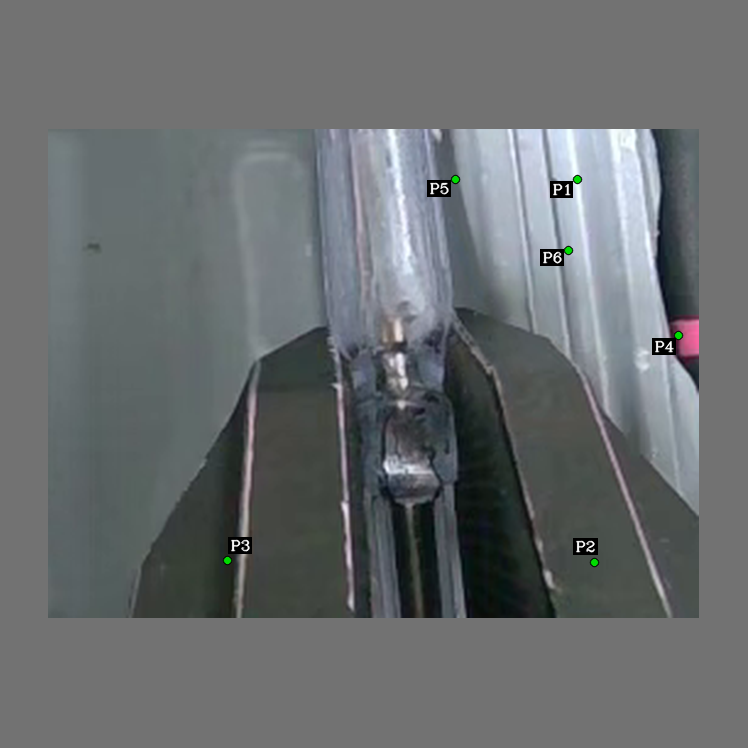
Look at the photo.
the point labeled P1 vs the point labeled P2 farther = The point labeled P1
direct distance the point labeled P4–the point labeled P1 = 21 millimetres
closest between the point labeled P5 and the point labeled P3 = The point labeled P3
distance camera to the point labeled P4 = 110 millimetres
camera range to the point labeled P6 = 108 millimetres
